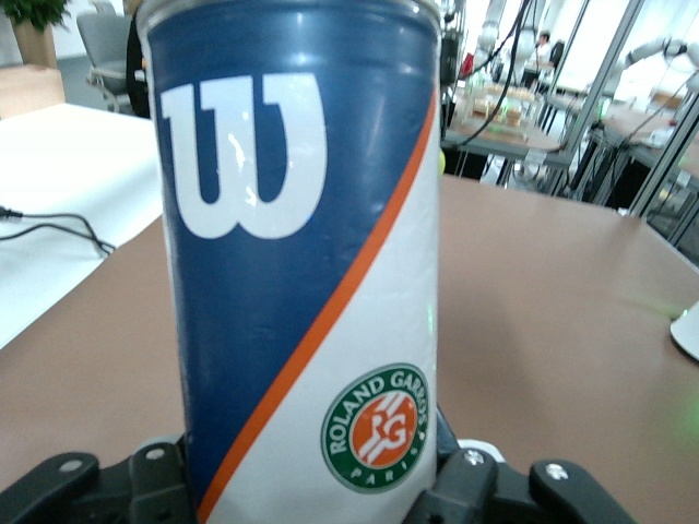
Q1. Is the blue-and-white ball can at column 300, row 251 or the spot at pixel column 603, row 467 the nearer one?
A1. the blue-and-white ball can at column 300, row 251

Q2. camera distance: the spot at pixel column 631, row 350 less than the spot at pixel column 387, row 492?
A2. no

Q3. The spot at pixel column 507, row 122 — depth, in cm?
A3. 201.1 cm

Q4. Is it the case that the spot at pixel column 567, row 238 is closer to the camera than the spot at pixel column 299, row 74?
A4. no

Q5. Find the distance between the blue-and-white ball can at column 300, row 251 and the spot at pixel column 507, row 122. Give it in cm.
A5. 217.3 cm

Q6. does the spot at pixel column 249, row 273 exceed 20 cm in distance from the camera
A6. no

